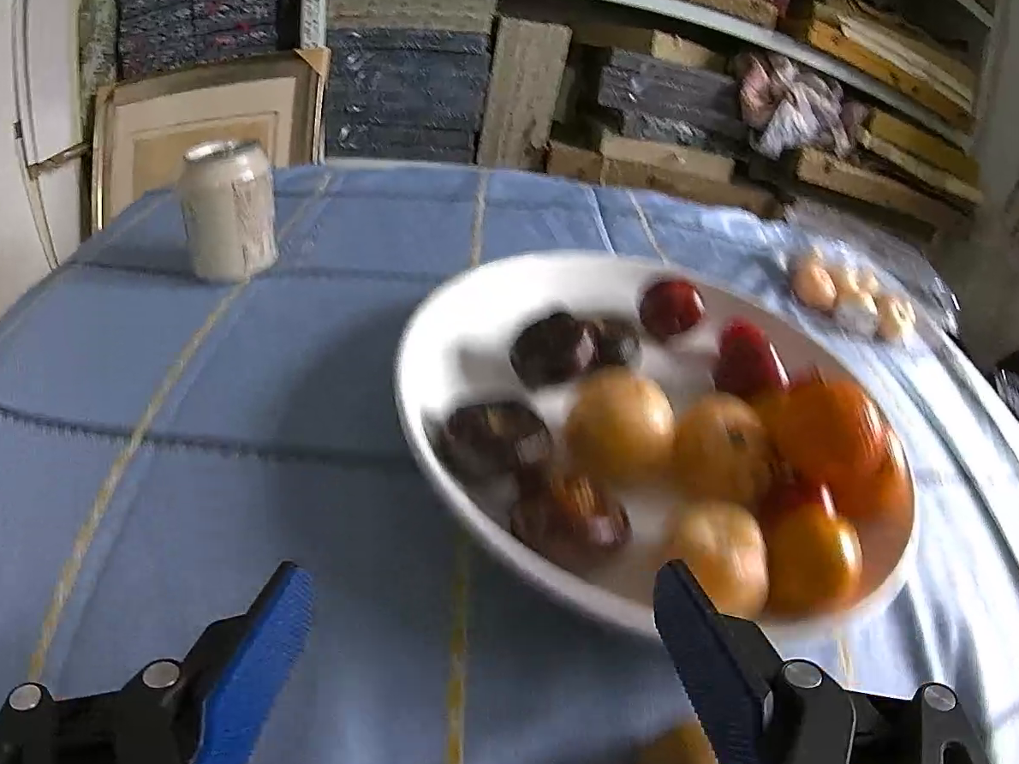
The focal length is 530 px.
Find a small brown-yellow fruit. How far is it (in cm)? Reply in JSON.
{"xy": [622, 422], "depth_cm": 19.5}
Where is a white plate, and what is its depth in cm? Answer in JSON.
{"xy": [455, 342], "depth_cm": 25.1}
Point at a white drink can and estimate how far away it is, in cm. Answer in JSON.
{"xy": [227, 179], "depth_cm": 26.9}
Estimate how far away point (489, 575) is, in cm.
18.6
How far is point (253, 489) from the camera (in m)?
0.20
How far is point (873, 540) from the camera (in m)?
0.18
